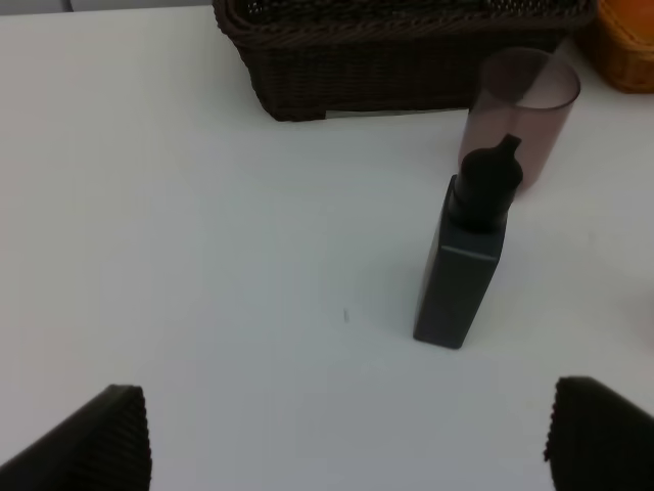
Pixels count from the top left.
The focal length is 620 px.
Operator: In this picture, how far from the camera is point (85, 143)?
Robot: About 507 millimetres
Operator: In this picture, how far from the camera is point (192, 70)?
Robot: About 571 millimetres
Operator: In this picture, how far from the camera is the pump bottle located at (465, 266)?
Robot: About 334 millimetres
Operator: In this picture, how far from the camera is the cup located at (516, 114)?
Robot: About 424 millimetres
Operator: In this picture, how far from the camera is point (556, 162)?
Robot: About 524 millimetres
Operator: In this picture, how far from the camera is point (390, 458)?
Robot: About 366 millimetres
